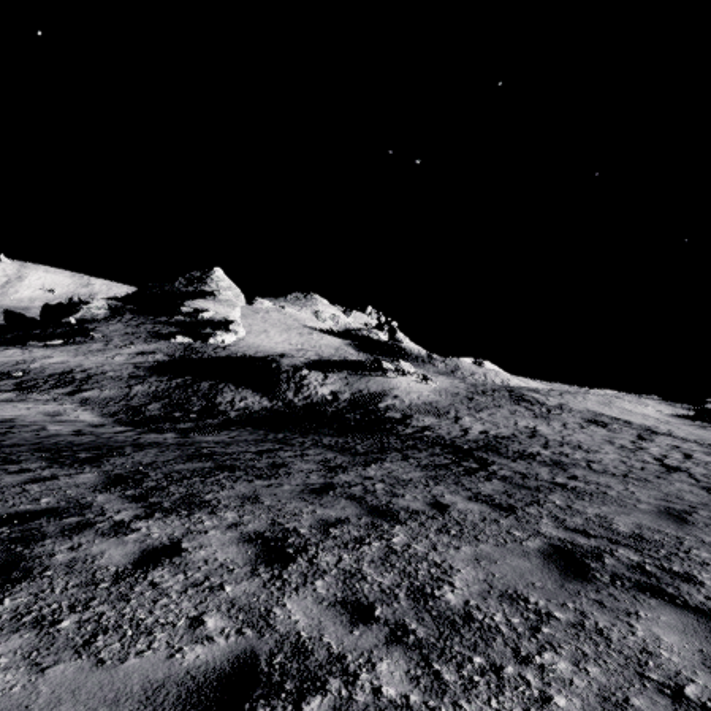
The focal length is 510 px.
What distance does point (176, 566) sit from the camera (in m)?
4.30

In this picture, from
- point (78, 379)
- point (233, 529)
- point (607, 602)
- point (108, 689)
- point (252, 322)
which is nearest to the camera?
point (108, 689)

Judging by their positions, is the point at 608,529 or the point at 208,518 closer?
the point at 208,518

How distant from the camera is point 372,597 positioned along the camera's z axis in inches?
153

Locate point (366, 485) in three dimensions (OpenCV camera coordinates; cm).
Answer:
(21, 230, 862)

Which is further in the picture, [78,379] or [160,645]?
[78,379]

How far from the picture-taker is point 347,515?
253 inches

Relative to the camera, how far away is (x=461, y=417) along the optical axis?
28.0 m

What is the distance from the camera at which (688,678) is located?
292 cm

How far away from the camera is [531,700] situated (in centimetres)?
261

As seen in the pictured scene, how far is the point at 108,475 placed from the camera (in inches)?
325

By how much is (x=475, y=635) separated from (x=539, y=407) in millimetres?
34305

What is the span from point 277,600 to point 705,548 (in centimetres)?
566

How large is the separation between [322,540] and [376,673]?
2533 mm

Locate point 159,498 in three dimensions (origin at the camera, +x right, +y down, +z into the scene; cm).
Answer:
(-258, 194, 680)

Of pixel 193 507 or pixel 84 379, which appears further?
pixel 84 379

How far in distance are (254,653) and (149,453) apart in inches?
358

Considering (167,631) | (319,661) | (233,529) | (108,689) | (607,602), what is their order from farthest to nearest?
(233,529)
(607,602)
(167,631)
(319,661)
(108,689)

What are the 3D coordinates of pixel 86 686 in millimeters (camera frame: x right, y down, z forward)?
(-1360, 1697, 2542)

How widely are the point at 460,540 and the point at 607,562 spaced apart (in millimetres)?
1612

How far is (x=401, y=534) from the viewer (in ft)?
18.7

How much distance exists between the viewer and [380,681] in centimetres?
272

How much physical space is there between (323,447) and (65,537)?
985cm
